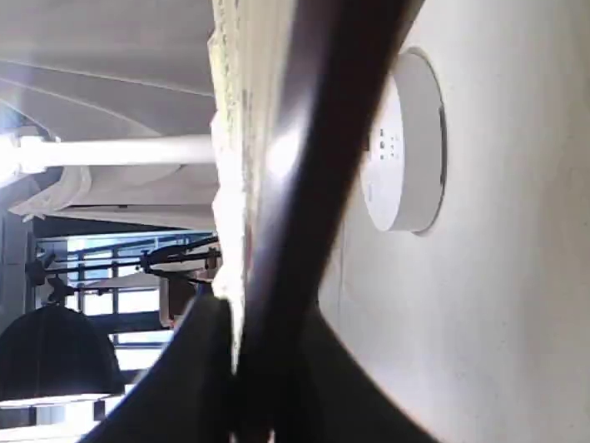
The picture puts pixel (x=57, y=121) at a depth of 2.3 metres.
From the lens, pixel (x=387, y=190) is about 0.6 metres away.
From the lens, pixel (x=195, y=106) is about 2.2 metres away.
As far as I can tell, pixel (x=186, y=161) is 0.6 metres from the camera.
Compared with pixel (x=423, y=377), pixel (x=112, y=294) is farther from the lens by 4.4 metres.
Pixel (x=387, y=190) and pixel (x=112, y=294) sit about 4.7 metres from each other.
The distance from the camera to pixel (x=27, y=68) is 2.1 metres.
